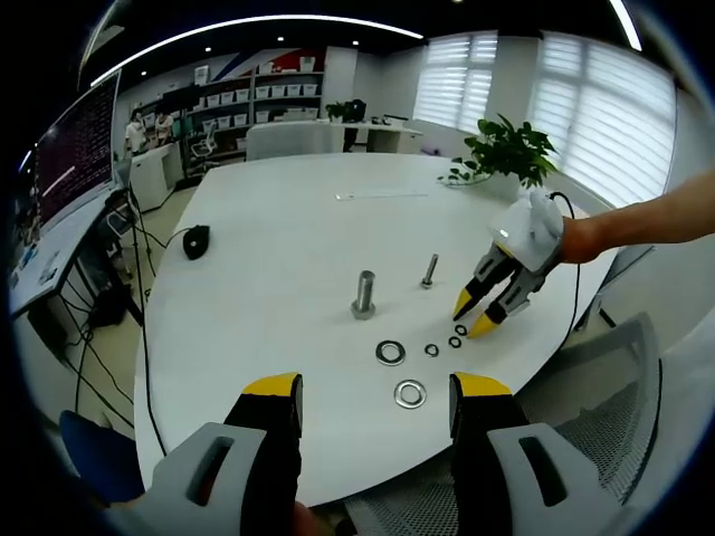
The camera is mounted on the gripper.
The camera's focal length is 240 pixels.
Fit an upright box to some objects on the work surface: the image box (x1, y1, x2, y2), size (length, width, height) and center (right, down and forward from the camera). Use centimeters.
large silver bolt: [351, 270, 375, 320], [2.7, 1.8, 6.6], [0.9, 3.8, 30.0] cm

